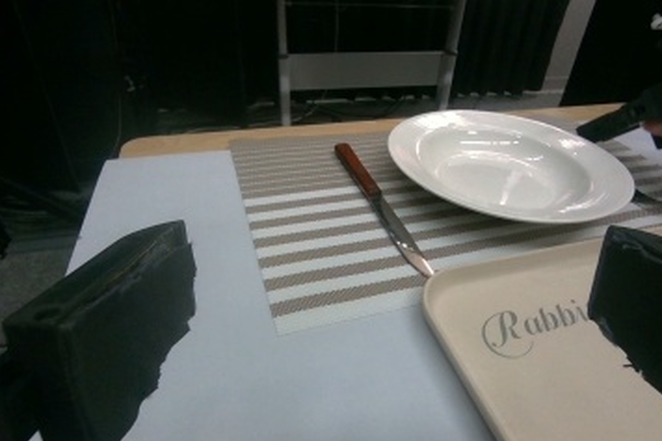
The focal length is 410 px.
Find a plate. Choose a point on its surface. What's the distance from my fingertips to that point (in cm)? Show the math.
Where the fingertips would meet: pixel (388, 250), depth ≈ 11.4 cm
Plate: pixel (497, 162), depth ≈ 41.5 cm
Ahead = object depth - fingertip depth = 41.5 - 11.4 = 30.1 cm
Right of the fingertips ≈ 13.8 cm
Down from the fingertips ≈ -7.0 cm
Distance = √(ahead² + right² + down²) = √(30.1² + 13.8² + (-7.0)²) = 33.8 cm
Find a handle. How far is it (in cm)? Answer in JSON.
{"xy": [343, 151], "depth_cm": 41.0}
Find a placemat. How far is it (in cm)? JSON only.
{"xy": [337, 274], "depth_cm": 27.8}
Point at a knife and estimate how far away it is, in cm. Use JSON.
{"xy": [406, 246], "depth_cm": 30.4}
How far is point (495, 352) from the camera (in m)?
0.229
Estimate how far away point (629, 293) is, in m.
0.078
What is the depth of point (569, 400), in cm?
20.8
